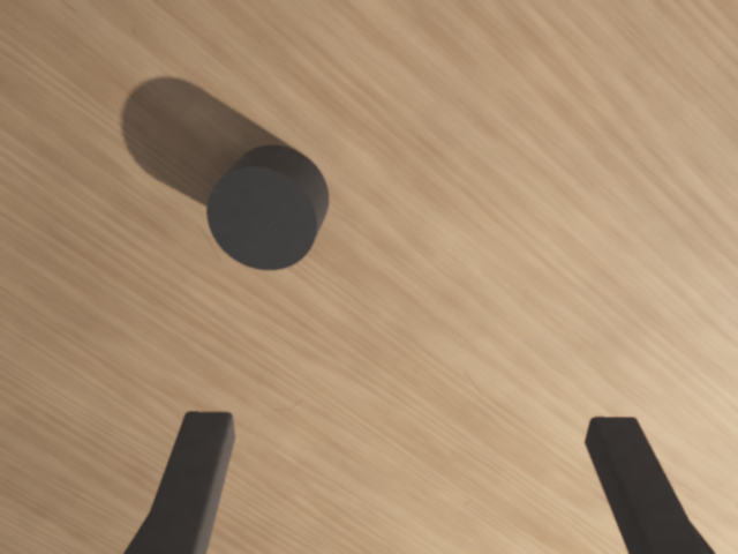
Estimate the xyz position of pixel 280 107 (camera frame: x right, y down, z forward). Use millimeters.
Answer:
(-30, -58, 220)

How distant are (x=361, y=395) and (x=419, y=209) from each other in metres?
0.09

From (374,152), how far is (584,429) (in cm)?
14.8

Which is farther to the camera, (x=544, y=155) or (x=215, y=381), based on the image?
(x=215, y=381)

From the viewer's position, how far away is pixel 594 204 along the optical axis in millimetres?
223

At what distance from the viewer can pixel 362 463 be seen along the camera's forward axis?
0.30m

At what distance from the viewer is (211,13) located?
20.8 centimetres

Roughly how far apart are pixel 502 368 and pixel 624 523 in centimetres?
15.0

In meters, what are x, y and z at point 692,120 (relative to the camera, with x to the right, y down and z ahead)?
(0.104, -0.050, 0.205)

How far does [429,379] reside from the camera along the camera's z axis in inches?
10.55

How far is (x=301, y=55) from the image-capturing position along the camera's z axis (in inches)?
8.29

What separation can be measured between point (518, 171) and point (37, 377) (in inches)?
9.15

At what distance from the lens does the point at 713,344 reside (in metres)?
0.24

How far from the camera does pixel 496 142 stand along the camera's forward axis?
0.22 meters

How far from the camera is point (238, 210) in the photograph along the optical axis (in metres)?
0.21

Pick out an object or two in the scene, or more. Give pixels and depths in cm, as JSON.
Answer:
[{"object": "cap", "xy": [269, 208], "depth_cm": 21.3}]

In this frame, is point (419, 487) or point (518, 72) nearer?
point (518, 72)

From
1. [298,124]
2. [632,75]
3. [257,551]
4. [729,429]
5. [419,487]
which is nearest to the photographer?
[632,75]
